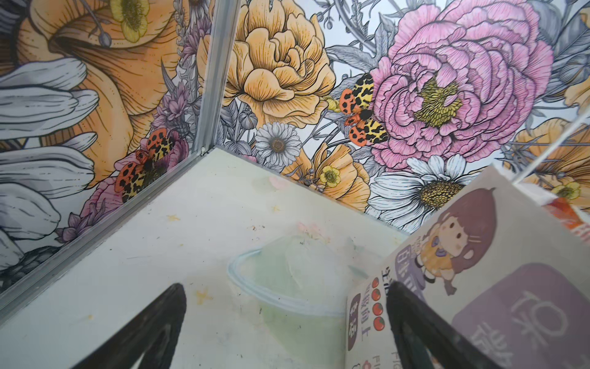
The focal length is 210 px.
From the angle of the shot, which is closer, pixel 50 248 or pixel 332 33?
pixel 50 248

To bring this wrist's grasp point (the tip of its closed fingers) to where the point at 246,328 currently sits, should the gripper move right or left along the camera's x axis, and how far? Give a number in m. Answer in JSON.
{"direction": "left", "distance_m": 0.051}

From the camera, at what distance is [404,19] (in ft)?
1.33

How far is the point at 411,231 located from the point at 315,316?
1.469 feet

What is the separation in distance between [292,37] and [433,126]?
0.37m

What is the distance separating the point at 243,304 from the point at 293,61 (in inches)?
17.95

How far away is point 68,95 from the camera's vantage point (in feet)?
0.75

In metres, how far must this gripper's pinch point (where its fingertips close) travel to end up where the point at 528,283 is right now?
0.15

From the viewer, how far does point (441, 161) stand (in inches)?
19.97

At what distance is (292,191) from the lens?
534 mm

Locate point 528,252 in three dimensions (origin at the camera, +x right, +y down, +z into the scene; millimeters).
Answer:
(147, 43, 127)

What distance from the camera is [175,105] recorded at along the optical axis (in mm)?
418

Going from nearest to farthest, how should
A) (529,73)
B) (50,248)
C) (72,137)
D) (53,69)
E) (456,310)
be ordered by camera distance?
(456,310)
(53,69)
(72,137)
(50,248)
(529,73)

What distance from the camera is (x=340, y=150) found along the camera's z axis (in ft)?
1.78

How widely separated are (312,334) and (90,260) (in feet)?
0.98

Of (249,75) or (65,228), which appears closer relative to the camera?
(65,228)

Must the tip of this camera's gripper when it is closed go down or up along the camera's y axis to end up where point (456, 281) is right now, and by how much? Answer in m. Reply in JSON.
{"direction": "down", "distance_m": 0.027}

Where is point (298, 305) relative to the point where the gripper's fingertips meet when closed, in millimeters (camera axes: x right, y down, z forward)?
(17, 129, 218)

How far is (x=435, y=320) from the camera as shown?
0.07 meters

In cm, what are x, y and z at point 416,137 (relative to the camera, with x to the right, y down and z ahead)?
(30.9, -9.0, 49.4)

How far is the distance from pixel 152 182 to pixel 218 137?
0.21m

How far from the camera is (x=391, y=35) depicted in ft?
1.37

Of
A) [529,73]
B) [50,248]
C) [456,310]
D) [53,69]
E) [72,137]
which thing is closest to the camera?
[456,310]

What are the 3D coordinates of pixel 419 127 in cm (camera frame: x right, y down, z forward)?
(30.8, -11.0, 48.3)

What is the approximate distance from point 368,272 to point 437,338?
0.39 meters

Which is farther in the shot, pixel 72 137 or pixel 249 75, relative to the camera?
pixel 249 75

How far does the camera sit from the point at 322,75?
47.4 centimetres
